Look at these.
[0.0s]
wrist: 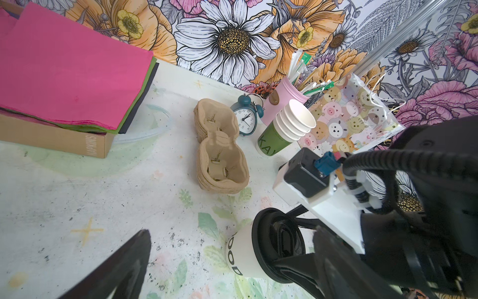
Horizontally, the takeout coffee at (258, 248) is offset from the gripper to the right.
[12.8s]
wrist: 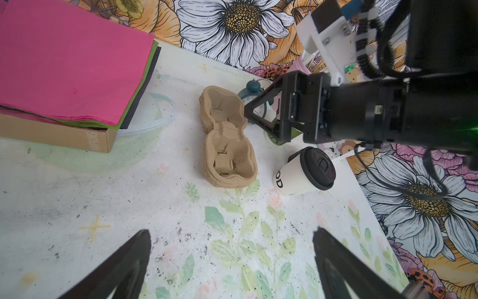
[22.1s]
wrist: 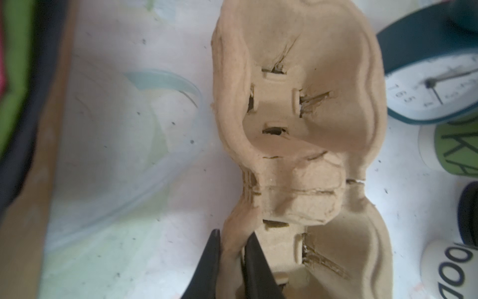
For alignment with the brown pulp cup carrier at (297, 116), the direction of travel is right.
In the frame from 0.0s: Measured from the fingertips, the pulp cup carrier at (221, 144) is 26 centimeters away.
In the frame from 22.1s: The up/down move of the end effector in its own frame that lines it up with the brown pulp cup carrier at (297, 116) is 5 centimeters up.
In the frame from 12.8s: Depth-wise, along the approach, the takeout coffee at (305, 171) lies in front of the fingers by 21 centimeters.
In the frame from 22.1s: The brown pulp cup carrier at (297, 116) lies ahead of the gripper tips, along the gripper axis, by 6 centimeters.
